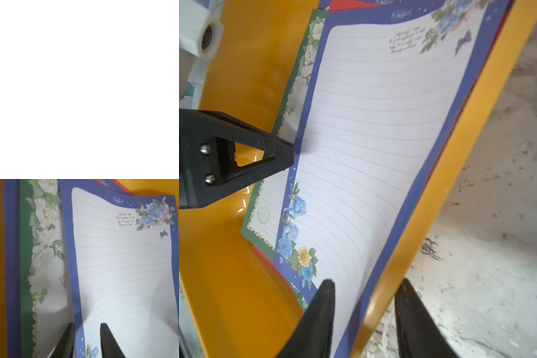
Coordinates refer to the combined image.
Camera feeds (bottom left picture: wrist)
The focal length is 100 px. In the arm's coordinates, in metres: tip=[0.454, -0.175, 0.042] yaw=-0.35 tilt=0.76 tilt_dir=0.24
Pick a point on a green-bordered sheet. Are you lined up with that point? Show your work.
Green-bordered sheet: at (25, 256)
Going straight down, the gripper lands at: (84, 324)
Error right in the picture ≈ -0.046 m
Error up in the picture ≈ 0.062 m
Picture right, in the arm's axes = (cos(yaw), sin(yaw)) = (cos(-0.35), sin(-0.35)) = (0.939, -0.343)
Picture up, in the arm's axes = (-sin(yaw), cos(yaw)) = (0.343, 0.939)
Move = error right × picture right + error up × picture up = -0.046 × (0.939, -0.343) + 0.062 × (0.343, 0.939) = (-0.022, 0.074) m
New position = tip + move = (0.454, -0.175) + (-0.022, 0.074) = (0.432, -0.101) m
Distance to move = √((-0.022)² + 0.074²) = 0.077 m
Lined up (within 0.02 m)? 0.077 ≥ 0.02, so no
